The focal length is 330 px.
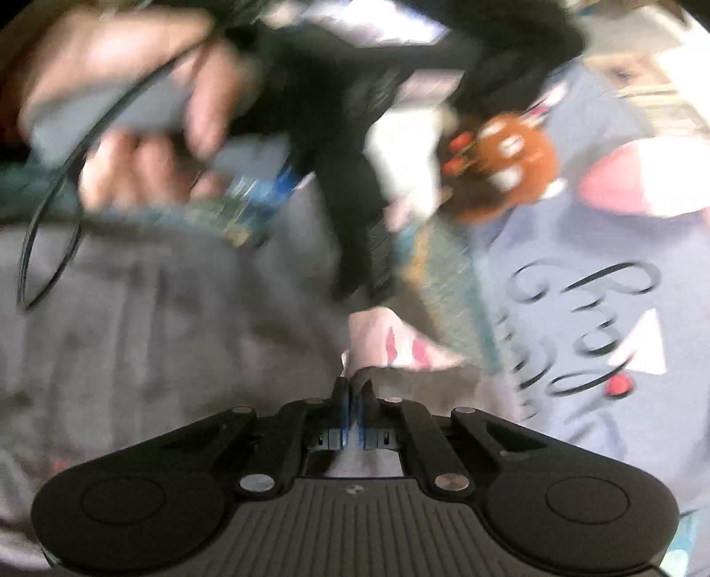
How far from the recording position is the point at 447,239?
554 mm

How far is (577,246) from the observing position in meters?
0.461

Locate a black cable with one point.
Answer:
(27, 248)

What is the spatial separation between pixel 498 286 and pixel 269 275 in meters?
0.416

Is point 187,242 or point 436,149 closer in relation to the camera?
point 187,242

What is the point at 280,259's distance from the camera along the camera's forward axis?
0.882 feet

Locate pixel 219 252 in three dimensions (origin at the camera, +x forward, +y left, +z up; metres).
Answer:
(0.234, 0.105, 0.041)

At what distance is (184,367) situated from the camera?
0.605ft

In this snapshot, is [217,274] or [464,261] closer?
[217,274]

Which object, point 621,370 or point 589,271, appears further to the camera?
point 589,271

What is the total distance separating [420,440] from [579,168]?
2.191ft

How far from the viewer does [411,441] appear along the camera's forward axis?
7.0 cm

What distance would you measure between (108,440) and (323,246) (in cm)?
24.3

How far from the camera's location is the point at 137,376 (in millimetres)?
162

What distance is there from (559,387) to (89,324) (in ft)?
1.827

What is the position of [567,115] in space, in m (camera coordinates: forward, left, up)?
(0.524, -0.476, 0.428)

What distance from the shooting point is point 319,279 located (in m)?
0.288

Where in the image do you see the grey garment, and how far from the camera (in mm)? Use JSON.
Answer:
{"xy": [132, 337], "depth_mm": 168}

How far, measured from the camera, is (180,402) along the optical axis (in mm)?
173
